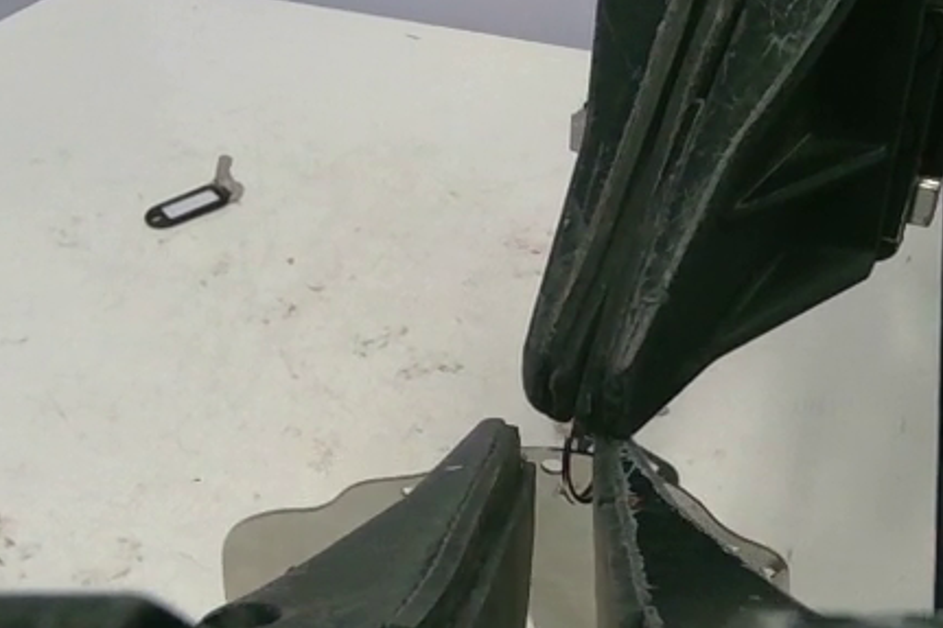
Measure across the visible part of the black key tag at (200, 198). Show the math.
Actual span ~ 5.3 cm
Edges: (159, 229), (231, 176)
Span in the image = sqrt((231 - 159)**2 + (229 - 176)**2) = 89 px
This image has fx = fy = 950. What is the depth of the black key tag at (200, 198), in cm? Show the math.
Distance from the camera = focal length * actual span / span in the image = 950 * 5.3 / 89 = 56.6 cm
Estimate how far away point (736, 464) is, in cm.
41.0
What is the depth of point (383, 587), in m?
0.081
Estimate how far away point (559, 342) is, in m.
0.136
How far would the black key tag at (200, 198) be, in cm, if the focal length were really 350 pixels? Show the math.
Distance from the camera = focal length * actual span / span in the image = 350 * 5.3 / 89 = 20.8 cm
